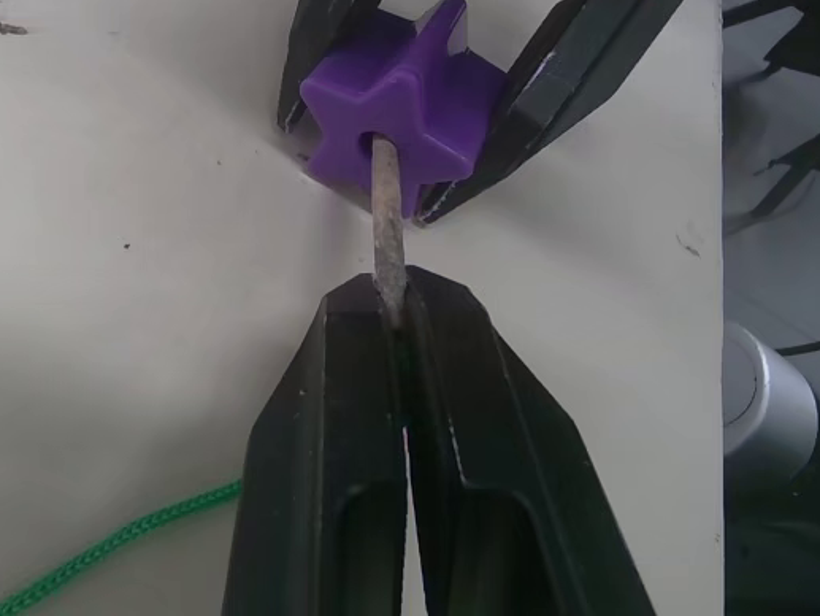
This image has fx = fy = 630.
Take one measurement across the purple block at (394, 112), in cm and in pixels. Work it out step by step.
Actual size ≈ 3.9 cm
Edge pixels: (310, 172), (476, 56)
Size in the image = √((476 - 310)² + (172 - 56)²) = 203 px
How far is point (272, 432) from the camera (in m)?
0.065
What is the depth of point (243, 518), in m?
0.060
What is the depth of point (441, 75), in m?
0.110
